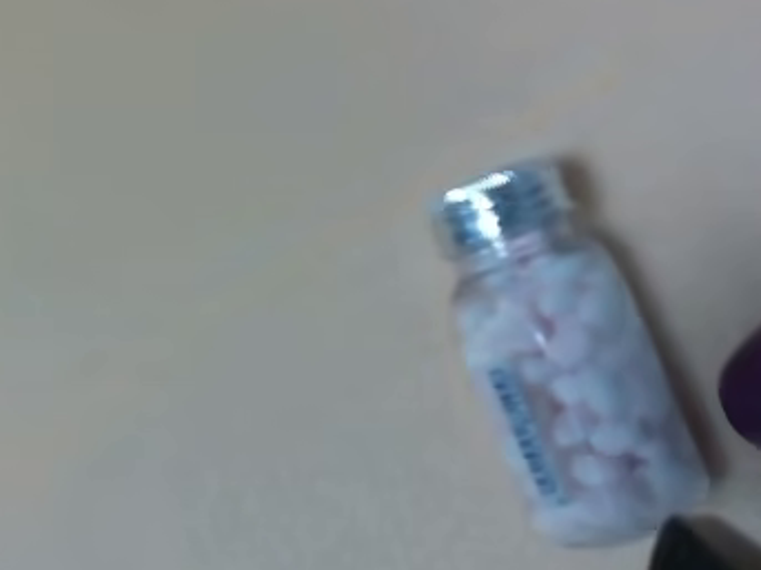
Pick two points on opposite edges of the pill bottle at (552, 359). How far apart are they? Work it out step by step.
Actual size ~ 4.0 cm
Endpoints: (477, 394), (645, 318)
Apparent size = sqrt((645 - 477)**2 + (394 - 318)**2) = 184 px
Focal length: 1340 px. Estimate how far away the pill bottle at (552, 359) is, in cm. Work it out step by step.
Depth = focal length * actual size / apparent size = 1340 * 4.0 / 184 = 29.1 cm
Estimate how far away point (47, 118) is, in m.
0.339
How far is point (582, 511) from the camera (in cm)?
28.9
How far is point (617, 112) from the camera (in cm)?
30.8
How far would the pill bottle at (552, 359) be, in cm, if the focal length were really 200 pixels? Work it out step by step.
Depth = focal length * actual size / apparent size = 200 * 4.0 / 184 = 4.3 cm
